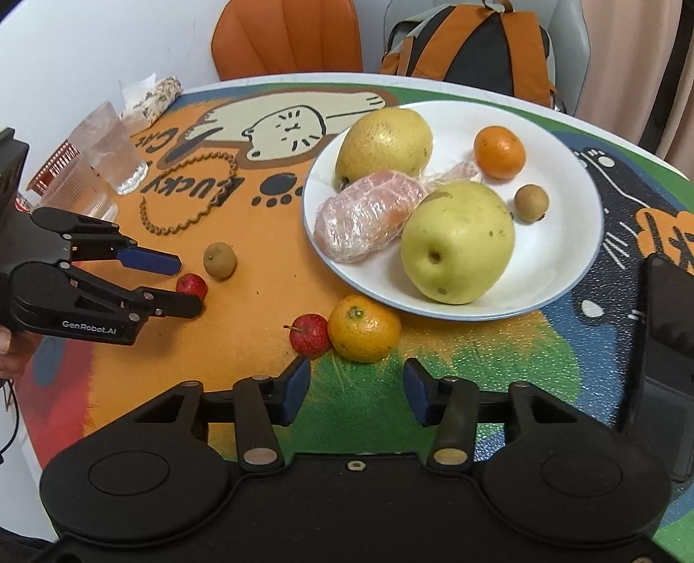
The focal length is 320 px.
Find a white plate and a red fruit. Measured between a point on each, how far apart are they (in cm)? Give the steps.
White plate: pixel (555, 251), depth ≈ 17.8 cm
Red fruit: pixel (309, 339), depth ≈ 18.2 cm
Difference in the image plane ≈ 16.3 cm
Depth difference = 18.2 − 17.8 = 0.4 cm
Distance = √(difference in the image plane² + depth difference²) = √(16.3² + 0.4²) = 16.3 cm
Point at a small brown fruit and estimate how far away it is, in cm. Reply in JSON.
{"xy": [220, 259], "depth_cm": 22.6}
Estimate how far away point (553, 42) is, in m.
0.397
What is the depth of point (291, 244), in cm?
24.7
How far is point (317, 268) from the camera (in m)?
0.230
